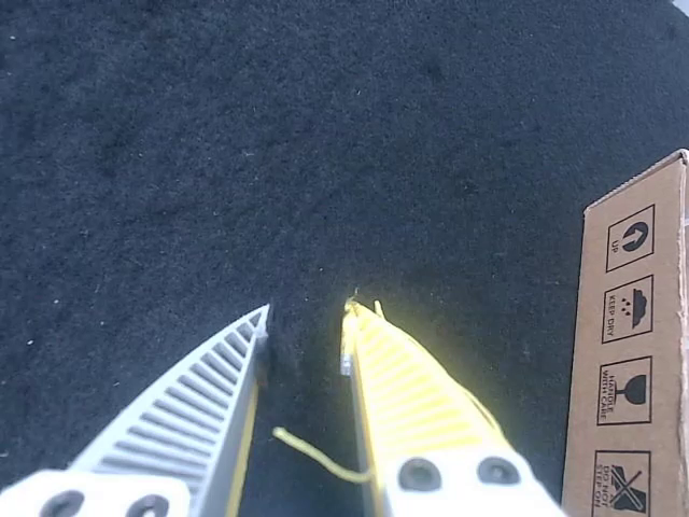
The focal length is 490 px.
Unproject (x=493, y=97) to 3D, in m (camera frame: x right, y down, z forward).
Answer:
(0.086, -0.083, 0.262)

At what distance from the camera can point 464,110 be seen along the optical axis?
0.252 m

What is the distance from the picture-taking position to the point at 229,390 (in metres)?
0.106

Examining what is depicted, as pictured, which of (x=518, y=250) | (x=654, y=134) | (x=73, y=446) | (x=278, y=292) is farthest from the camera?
(x=654, y=134)

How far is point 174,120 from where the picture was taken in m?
0.204

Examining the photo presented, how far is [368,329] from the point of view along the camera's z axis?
0.132 meters

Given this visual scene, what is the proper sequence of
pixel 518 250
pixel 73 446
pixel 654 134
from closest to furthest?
pixel 73 446, pixel 518 250, pixel 654 134

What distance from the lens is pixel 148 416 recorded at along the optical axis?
94 mm

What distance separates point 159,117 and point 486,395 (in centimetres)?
17.2

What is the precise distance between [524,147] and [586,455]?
5.87 inches

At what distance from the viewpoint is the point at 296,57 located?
23.6cm

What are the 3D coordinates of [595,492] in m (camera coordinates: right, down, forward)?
(0.089, 0.081, 0.166)

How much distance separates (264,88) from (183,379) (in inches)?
6.12

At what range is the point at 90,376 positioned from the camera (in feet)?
0.520

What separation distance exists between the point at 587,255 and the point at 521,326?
0.053 metres

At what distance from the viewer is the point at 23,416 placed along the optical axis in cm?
14.9

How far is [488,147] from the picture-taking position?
24.7 cm

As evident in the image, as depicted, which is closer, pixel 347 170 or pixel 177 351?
pixel 177 351

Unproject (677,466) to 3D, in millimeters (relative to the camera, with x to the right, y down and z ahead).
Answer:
(100, 62, 140)

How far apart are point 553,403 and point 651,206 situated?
90 mm

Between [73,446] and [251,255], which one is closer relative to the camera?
[73,446]

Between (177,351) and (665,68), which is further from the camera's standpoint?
(665,68)

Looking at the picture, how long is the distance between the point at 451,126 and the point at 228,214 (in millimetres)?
123
